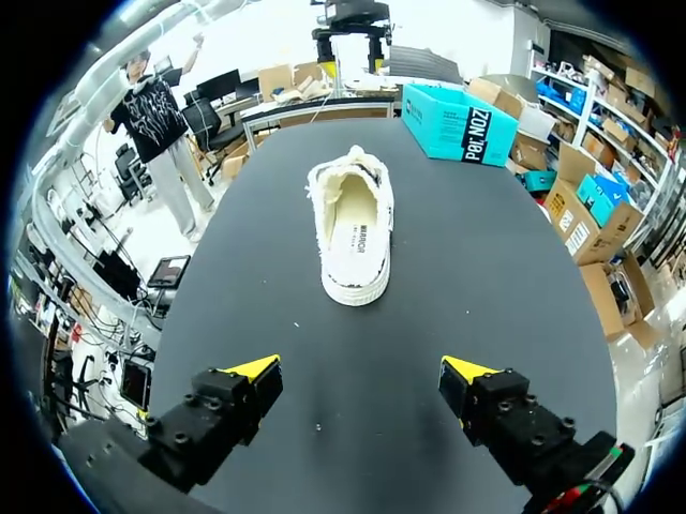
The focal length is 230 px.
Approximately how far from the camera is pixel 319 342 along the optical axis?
0.23 meters

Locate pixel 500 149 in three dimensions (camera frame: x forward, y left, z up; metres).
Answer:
(0.412, -0.351, 0.306)

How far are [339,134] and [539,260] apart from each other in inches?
23.56

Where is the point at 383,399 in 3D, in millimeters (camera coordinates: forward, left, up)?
(190, -24, -121)

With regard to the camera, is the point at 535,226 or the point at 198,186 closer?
the point at 535,226

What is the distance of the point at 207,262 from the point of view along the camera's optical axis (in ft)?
0.99

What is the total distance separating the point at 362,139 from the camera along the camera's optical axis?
0.54 meters

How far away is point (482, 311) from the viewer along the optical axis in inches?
9.38

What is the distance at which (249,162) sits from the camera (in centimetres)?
50.7

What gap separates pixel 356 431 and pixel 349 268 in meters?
0.17

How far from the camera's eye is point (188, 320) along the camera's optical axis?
244 mm

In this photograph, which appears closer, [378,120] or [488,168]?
[488,168]

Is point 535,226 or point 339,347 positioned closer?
point 339,347

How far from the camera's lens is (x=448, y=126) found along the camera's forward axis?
385 mm

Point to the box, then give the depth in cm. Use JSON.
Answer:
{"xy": [461, 122], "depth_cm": 37.2}

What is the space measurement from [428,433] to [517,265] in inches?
10.27

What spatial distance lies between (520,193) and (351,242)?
42.0 centimetres

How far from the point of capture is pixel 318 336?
9.12 inches
